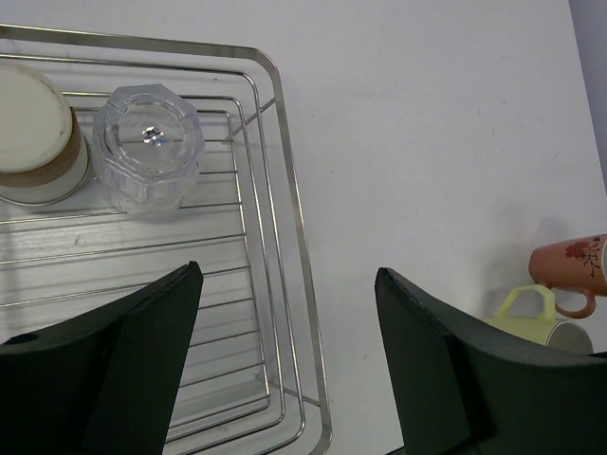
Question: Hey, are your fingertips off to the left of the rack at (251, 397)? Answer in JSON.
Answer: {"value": false}

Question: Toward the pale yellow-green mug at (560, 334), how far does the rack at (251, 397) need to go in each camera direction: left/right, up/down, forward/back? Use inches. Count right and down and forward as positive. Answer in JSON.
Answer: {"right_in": 12.8, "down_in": -2.0, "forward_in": 1.5}

